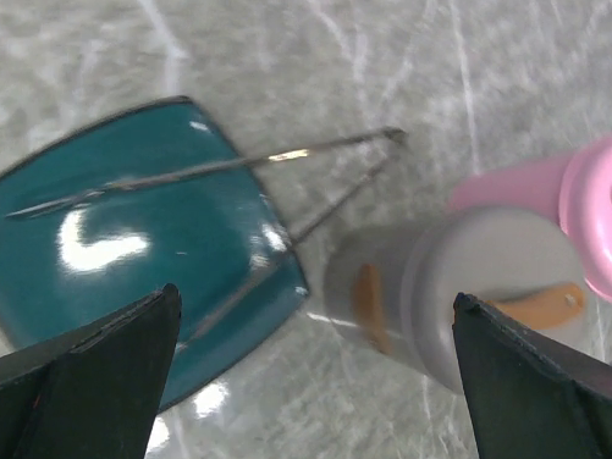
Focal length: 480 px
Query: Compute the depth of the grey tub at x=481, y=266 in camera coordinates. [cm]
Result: approx. 23.3 cm
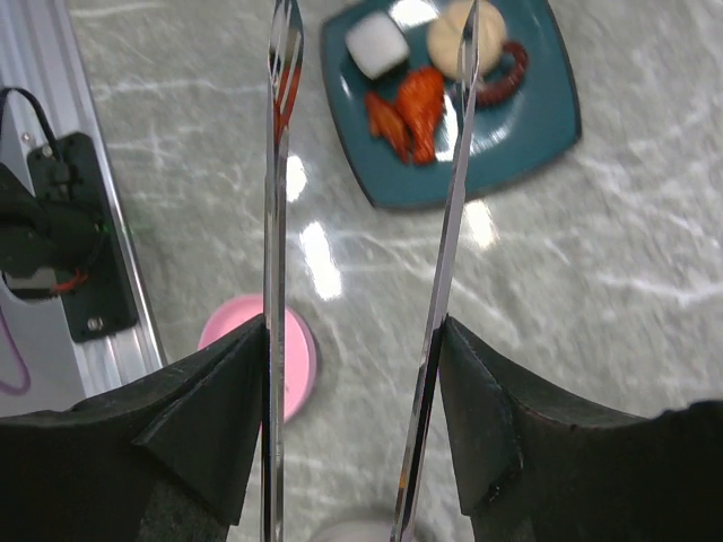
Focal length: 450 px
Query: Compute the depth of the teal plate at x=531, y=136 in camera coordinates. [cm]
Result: approx. 34.2 cm
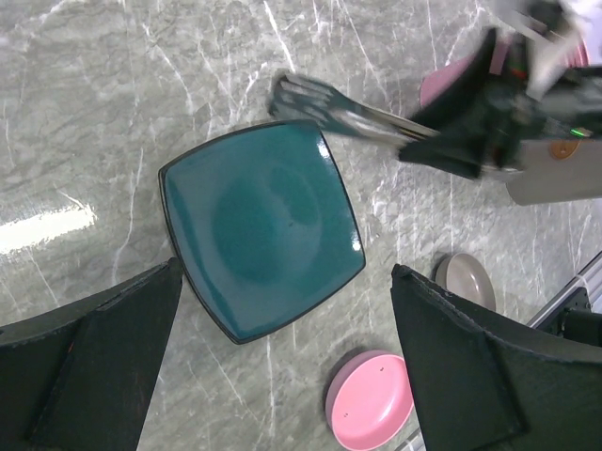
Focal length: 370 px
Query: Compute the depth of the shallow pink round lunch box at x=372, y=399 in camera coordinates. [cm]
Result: approx. 42.2 cm
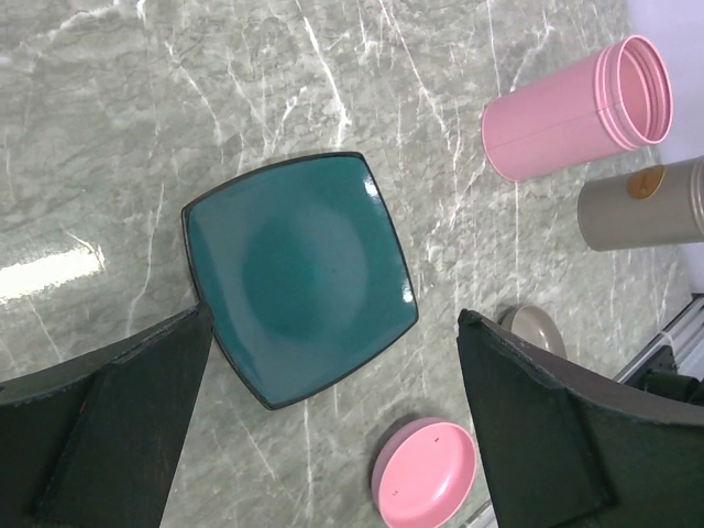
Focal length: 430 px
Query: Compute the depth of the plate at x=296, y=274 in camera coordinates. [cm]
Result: approx. 35.8 cm
